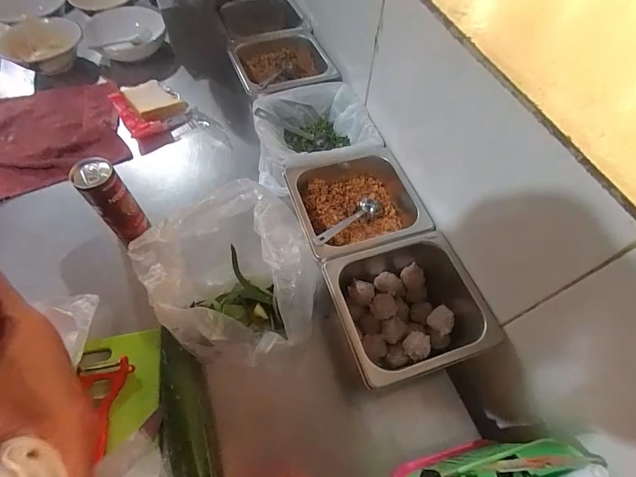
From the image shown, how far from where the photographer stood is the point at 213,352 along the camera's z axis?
44.0 centimetres

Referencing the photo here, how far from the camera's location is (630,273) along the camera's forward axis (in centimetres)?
26.1

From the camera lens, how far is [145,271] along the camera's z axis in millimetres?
413

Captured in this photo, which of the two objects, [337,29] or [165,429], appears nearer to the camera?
[165,429]

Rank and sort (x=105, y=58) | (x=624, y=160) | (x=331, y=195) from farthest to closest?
(x=105, y=58), (x=331, y=195), (x=624, y=160)

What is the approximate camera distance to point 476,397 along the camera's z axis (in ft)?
1.61

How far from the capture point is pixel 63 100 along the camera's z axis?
27.07 inches

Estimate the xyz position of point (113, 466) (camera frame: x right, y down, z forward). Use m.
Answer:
(-0.215, 0.239, 0.368)

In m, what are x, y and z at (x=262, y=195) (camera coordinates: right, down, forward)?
(-0.071, -0.055, 0.445)

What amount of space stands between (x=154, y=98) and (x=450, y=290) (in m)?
0.66

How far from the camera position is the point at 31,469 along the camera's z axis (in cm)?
17.7

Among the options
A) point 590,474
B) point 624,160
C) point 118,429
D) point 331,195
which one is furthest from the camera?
point 331,195

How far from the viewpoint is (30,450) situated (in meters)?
0.18

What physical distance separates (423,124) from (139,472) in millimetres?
539

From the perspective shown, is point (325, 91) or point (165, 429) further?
point (325, 91)

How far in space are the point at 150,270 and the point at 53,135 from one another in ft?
1.50

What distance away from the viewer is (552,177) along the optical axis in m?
0.29

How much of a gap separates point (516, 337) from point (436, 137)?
27.7cm

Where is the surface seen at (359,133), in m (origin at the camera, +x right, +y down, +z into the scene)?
(0.071, -0.180, 0.597)

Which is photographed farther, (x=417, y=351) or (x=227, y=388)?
(x=227, y=388)

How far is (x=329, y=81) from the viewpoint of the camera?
2.031 feet

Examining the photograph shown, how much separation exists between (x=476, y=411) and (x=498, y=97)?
0.41 metres

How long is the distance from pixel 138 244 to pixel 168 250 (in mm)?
36
